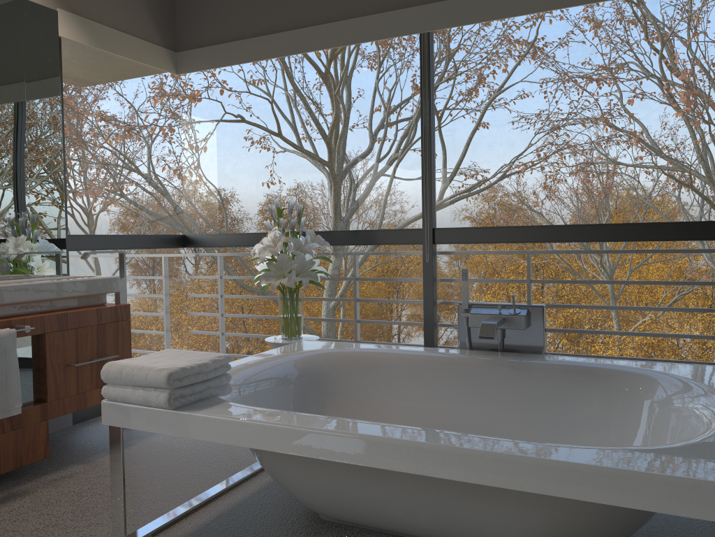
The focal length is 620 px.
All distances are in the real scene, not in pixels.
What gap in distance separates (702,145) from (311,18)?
10.5 meters

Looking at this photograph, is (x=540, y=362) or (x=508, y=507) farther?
(x=540, y=362)

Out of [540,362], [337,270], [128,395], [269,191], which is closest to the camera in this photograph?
[128,395]

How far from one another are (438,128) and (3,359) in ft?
44.4

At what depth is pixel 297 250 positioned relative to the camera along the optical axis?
10.9 ft

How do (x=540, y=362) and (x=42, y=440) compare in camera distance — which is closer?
(x=540, y=362)

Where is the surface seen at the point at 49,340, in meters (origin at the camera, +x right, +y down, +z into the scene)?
(-1.41, 0.36, 2.84)

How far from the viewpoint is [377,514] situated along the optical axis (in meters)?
2.02

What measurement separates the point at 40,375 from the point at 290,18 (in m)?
2.51

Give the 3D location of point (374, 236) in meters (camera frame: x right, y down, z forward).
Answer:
(0.10, -0.15, 3.71)

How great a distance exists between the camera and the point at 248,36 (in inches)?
158

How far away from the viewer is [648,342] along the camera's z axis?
32646 mm

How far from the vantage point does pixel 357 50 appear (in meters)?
17.3

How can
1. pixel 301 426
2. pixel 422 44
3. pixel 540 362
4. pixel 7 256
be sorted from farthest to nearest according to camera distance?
pixel 422 44
pixel 7 256
pixel 540 362
pixel 301 426

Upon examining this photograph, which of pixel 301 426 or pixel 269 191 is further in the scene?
pixel 269 191

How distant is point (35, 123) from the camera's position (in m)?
3.29

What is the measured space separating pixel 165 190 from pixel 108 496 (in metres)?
13.9

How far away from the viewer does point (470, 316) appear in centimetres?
285

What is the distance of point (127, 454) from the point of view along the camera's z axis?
301 cm

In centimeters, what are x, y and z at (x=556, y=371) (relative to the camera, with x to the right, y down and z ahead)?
(82, 45, 253)

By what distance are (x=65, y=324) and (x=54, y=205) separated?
82 centimetres

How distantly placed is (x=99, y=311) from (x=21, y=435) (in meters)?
0.66

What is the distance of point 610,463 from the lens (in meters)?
1.41
